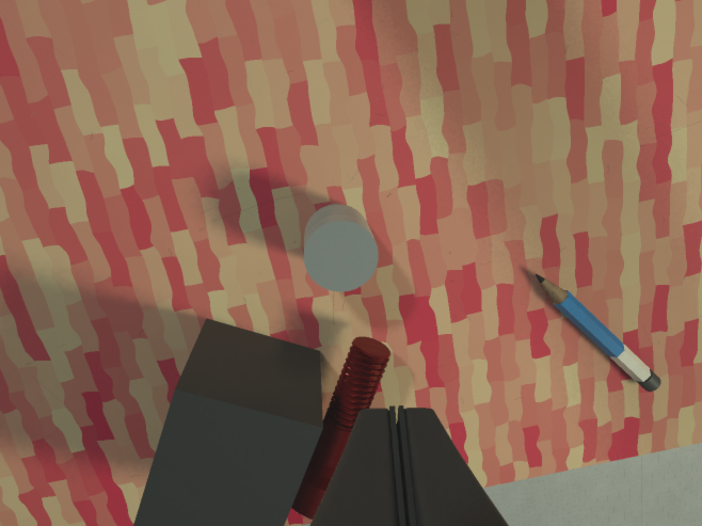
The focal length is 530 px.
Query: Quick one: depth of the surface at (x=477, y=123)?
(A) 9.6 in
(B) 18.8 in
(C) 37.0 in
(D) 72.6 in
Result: (A)
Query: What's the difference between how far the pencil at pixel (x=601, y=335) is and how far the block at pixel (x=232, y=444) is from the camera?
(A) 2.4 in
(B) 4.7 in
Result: (A)
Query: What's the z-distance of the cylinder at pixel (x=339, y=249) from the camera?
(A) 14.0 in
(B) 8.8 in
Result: (B)
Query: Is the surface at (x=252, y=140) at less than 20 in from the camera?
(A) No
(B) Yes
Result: (B)
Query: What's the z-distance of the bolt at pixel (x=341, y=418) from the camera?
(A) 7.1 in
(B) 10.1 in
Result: (B)
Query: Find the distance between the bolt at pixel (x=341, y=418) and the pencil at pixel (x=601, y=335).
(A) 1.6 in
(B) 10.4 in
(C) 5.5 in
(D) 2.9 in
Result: (C)
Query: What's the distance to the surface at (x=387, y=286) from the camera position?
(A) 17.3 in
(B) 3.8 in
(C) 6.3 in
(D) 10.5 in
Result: (D)
